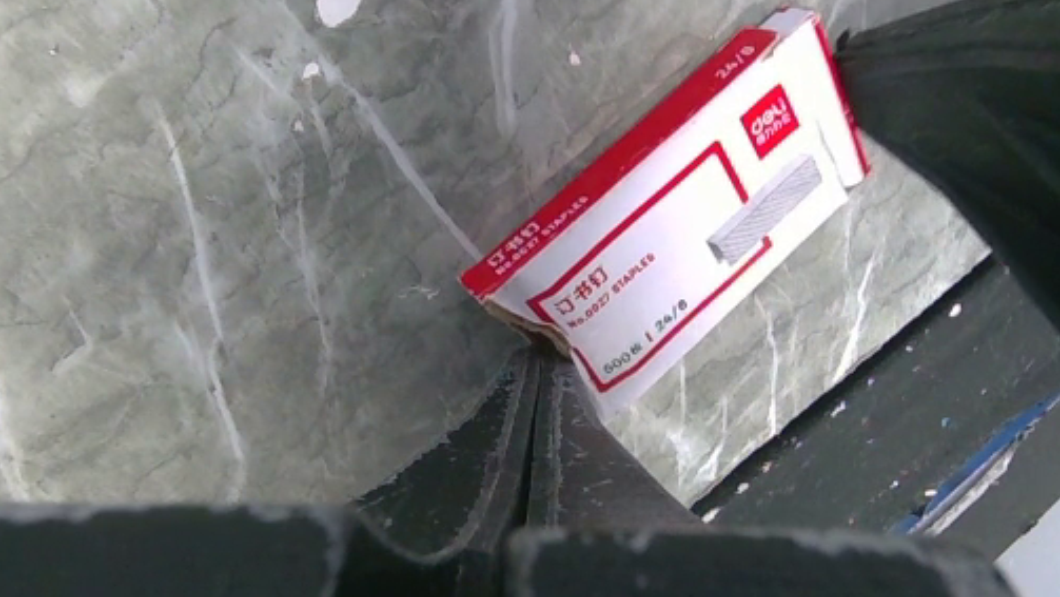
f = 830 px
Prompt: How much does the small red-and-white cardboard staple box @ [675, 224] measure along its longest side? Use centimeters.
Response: My estimate is 6.8 cm.

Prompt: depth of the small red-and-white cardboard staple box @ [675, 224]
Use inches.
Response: That's 5.6 in.

